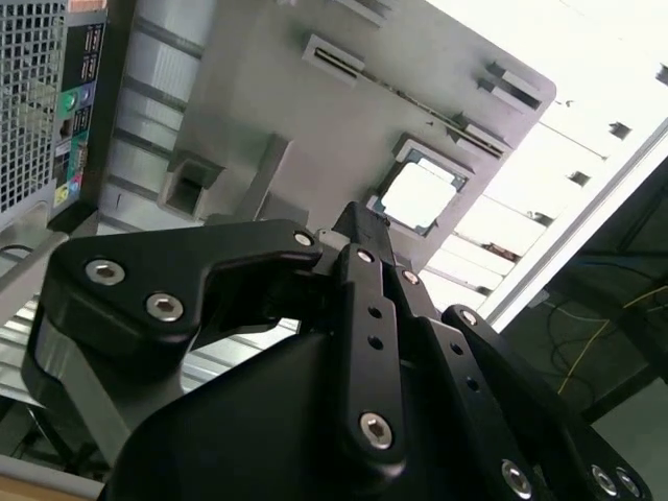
[INFO] measured depth of the cpu at (423, 197): 11.7in
[INFO] farther from viewpoint point (497, 244) vs point (399, 45): Point (497, 244)
[INFO] sensor-to-point (303, 37) distance: 10.2in
[INFO] viewer distance to point (181, 182): 11.7in
[INFO] viewer distance to point (590, 44): 10.3in
[INFO] distance camera to point (614, 169): 11.9in
[INFO] depth at point (619, 238): 47.5in
